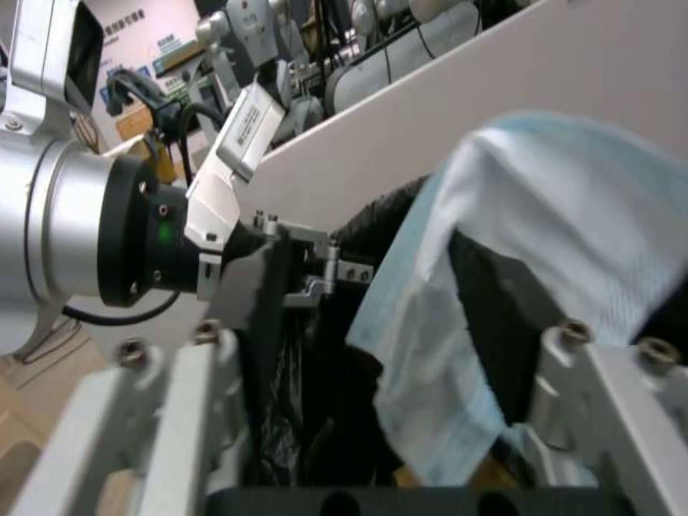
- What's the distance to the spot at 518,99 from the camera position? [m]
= 0.610
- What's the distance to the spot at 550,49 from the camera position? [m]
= 0.597
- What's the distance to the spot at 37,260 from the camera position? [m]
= 0.185
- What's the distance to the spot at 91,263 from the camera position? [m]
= 0.197
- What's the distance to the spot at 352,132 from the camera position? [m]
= 0.560
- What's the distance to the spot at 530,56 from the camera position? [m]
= 0.593
